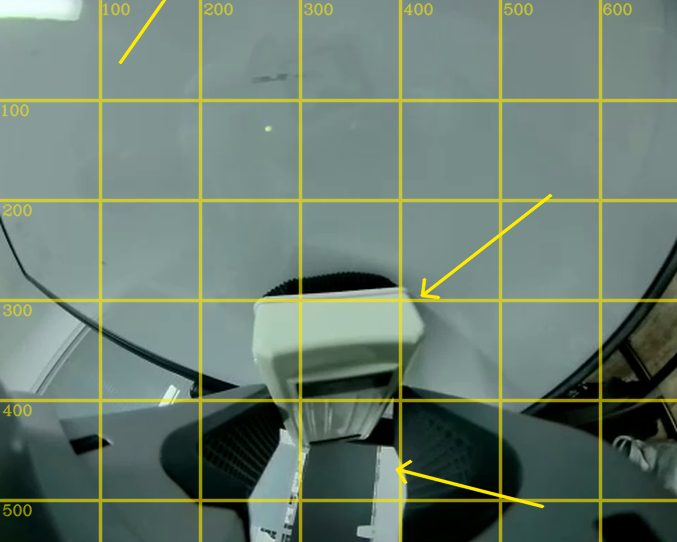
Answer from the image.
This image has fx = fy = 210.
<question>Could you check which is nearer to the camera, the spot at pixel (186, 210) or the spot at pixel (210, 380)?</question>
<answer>The spot at pixel (186, 210).</answer>
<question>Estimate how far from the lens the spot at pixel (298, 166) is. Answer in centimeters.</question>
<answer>6.5 cm.</answer>
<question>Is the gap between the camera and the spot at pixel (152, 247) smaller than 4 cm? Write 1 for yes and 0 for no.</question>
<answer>0</answer>
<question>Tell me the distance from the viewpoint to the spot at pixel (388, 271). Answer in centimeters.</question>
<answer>9.7 cm.</answer>
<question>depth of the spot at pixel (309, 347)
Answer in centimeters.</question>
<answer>5.6 cm.</answer>
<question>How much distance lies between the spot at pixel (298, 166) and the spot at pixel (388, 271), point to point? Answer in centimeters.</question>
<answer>6.0 cm.</answer>
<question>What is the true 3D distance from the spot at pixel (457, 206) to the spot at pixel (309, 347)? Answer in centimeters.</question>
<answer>6.7 cm.</answer>
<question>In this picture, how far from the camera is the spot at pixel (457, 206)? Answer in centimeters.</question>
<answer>6.6 cm.</answer>
